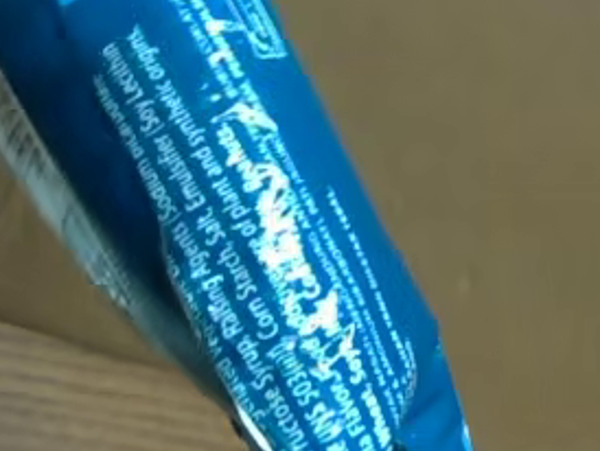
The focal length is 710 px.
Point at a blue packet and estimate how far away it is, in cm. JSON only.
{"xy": [106, 25], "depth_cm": 7.2}
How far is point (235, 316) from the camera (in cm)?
7.5
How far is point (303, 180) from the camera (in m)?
0.077
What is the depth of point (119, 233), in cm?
7.6
